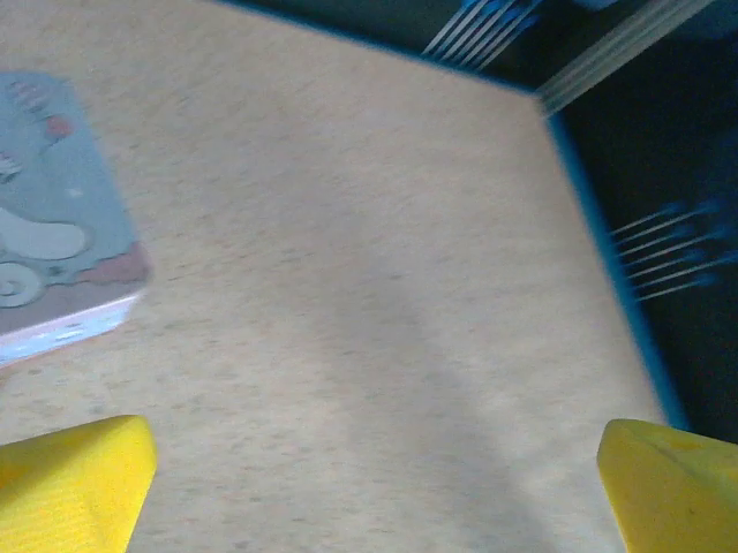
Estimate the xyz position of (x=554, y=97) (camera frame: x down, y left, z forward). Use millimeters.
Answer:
(-296, -306, 737)

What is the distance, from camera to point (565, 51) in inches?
26.62

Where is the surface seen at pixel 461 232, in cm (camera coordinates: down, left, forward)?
(-4.8, -10.2, 49.5)

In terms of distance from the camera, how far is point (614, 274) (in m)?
0.660

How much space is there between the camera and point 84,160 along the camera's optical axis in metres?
0.227

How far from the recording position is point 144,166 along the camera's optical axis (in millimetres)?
322

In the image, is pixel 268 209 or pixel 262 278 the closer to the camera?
pixel 262 278

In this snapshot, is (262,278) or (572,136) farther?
(572,136)

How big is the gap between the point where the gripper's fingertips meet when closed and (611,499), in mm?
49

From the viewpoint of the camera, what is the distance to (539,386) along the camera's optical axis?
477mm

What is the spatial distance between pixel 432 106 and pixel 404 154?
0.108 meters

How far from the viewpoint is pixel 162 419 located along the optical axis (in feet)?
0.893

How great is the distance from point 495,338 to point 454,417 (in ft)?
0.346

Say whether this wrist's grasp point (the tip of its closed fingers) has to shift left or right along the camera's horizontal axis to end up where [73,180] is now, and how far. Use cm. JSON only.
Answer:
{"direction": "left", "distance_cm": 14.8}

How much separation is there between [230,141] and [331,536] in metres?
0.310

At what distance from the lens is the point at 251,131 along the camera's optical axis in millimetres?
385

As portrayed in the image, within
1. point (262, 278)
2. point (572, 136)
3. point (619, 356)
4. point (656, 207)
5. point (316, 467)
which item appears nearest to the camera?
point (316, 467)

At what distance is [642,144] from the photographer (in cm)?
66.3

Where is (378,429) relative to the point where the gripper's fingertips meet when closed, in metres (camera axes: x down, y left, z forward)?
(0.086, -0.007, 0.260)

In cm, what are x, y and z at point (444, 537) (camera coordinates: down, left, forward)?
(20.6, -6.0, 35.1)

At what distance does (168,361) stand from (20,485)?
0.778 ft

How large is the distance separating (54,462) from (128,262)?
172 millimetres

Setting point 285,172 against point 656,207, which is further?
point 656,207

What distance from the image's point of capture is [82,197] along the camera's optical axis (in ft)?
0.722

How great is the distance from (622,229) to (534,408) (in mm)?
386

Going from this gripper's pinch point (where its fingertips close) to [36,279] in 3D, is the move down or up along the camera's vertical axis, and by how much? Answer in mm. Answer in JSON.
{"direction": "up", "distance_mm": 33}

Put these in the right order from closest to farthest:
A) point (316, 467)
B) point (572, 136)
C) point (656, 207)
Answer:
point (316, 467) → point (656, 207) → point (572, 136)
